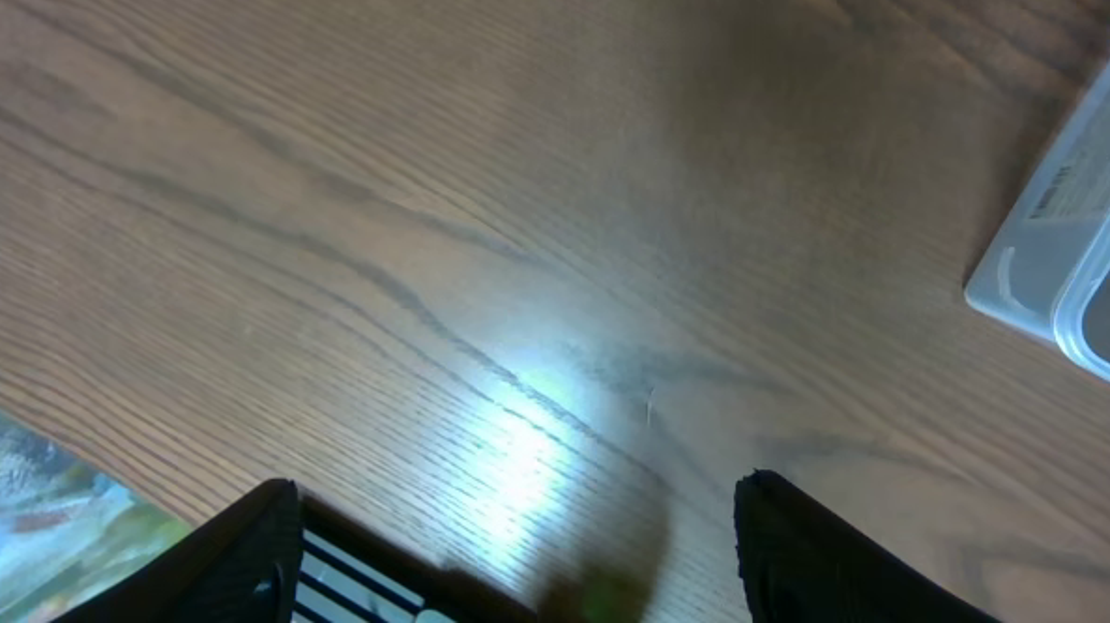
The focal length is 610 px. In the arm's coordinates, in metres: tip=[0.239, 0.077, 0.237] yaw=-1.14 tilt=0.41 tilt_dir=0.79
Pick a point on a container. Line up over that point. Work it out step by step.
Container: at (1051, 285)
Going straight down, the gripper lands at: (605, 315)
Error right in the picture ≈ 0.173 m
Error up in the picture ≈ 0.026 m
Picture right, in the arm's axes = (cos(yaw), sin(yaw)) = (cos(-1.14), sin(-1.14)) = (0.418, -0.909)
Picture up, in the arm's axes = (-sin(yaw), cos(yaw)) = (0.909, 0.418)
Move = error right * picture right + error up * picture up = 0.173 * (0.418, -0.909) + 0.026 * (0.909, 0.418) = (0.096, -0.146) m
Goal = tip + move = (0.239, 0.077) + (0.096, -0.146) = (0.335, -0.069) m
Length of the move = sqrt(0.096^2 + (-0.146)^2) = 0.175 m
Lined up already (within 0.02 m)? 0.175 >= 0.02, so no
